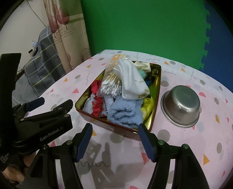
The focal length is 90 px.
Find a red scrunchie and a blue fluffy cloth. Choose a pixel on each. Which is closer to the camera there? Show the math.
Red scrunchie: pixel (96, 95), depth: about 22.1 cm
Blue fluffy cloth: pixel (125, 113), depth: about 14.3 cm
Depths: 14.3 < 22.1
Closer to the camera: blue fluffy cloth
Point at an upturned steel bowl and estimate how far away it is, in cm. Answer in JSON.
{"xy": [181, 106], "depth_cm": 15.7}
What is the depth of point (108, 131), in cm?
19.3
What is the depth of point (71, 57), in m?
0.473
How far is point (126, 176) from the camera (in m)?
0.123
